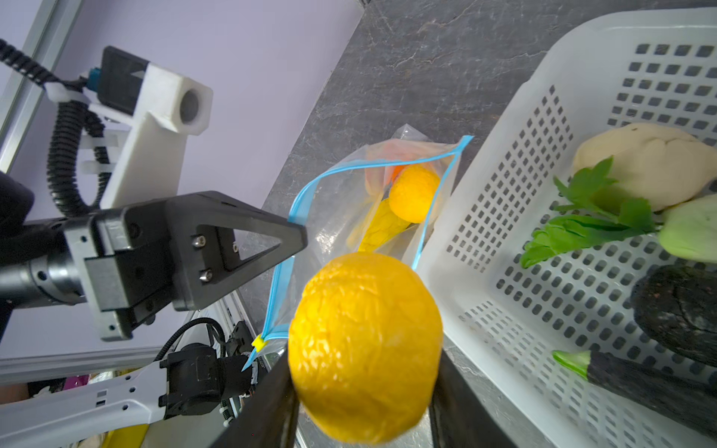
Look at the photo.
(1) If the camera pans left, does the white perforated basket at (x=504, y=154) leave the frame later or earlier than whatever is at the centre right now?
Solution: Earlier.
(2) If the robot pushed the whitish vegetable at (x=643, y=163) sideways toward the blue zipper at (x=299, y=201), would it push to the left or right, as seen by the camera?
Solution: Left.
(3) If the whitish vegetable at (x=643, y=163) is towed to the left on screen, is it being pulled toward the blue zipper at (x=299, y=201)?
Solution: Yes.
